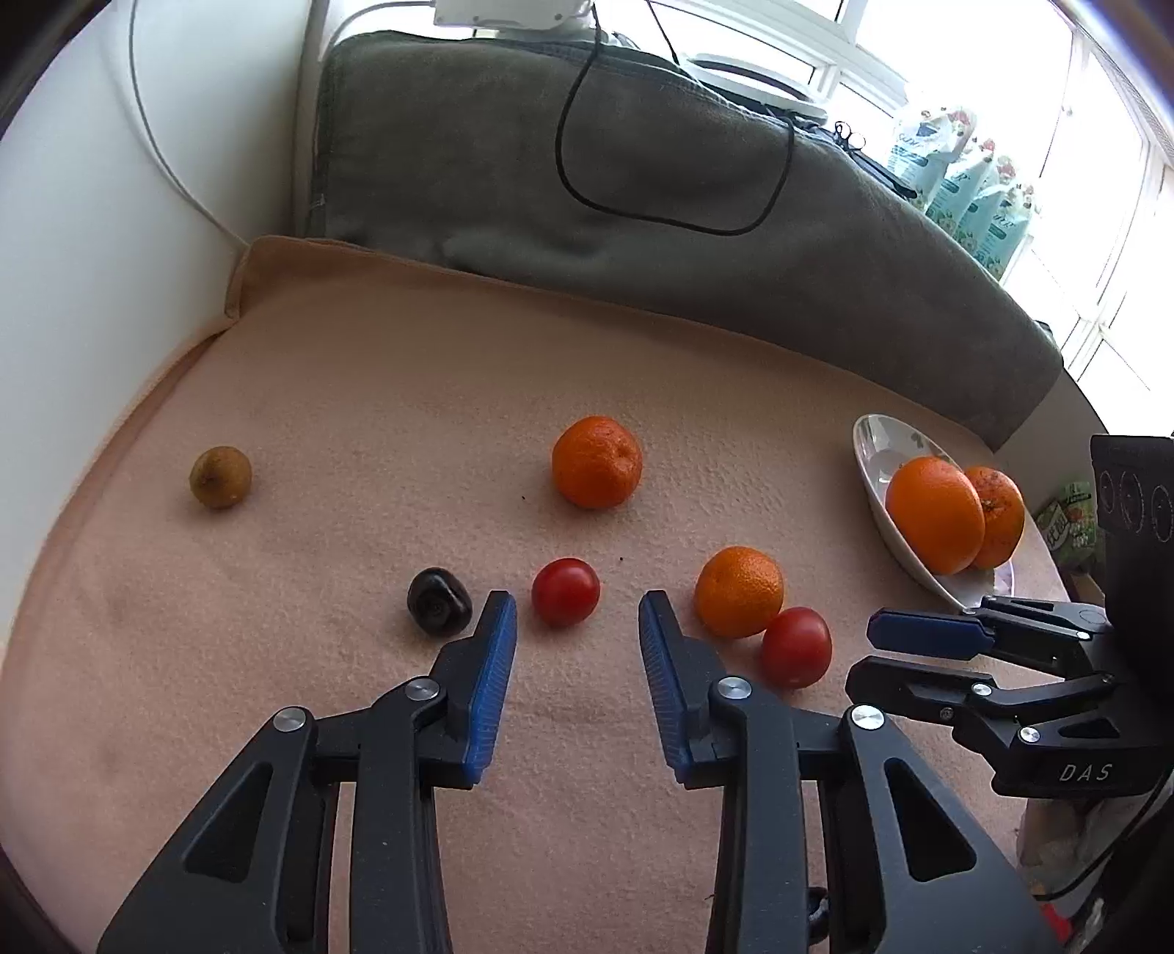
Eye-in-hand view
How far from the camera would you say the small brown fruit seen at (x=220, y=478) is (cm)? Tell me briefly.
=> It's 14.3 centimeters away.
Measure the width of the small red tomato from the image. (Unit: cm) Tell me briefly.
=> 2.6 centimeters or so.
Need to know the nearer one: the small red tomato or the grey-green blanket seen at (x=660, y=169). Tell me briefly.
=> the small red tomato
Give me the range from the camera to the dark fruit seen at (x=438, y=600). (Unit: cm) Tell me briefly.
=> Depth: 14.0 centimeters.
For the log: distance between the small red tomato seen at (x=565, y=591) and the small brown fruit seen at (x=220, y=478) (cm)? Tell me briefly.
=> Approximately 14.9 centimeters.
